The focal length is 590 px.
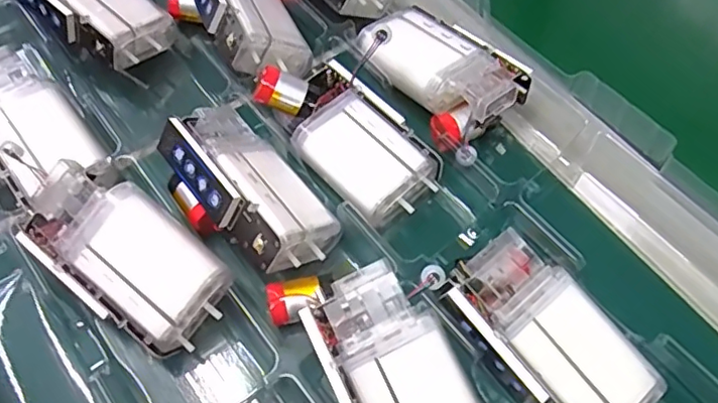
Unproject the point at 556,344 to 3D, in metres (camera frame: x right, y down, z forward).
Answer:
(0.070, 0.051, 0.210)

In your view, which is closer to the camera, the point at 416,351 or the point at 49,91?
the point at 416,351

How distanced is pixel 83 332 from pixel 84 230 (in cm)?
4.0

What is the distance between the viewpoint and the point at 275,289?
230mm

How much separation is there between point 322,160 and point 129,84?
0.391 ft

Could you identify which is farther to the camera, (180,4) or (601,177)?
(180,4)

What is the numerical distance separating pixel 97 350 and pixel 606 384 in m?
0.188

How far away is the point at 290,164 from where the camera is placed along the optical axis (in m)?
0.257

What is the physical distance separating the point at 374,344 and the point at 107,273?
0.345ft

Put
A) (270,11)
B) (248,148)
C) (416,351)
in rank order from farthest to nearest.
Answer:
(270,11)
(248,148)
(416,351)

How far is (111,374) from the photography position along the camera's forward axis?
222 mm

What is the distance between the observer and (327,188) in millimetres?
267

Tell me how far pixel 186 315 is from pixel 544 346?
130 mm

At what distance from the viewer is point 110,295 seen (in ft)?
0.725

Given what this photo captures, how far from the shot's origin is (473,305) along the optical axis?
210 millimetres

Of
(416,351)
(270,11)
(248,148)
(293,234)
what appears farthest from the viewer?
(270,11)

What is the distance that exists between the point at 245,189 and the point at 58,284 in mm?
80

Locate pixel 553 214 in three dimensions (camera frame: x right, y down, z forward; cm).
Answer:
(8.6, 0.6, 25.9)

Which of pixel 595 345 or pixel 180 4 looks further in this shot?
pixel 180 4

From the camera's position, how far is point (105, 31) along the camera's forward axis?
27.2cm

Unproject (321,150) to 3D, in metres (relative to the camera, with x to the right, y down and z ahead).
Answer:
(-0.017, -0.023, 0.260)

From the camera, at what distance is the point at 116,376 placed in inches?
8.79

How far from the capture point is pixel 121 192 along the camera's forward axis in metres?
0.223
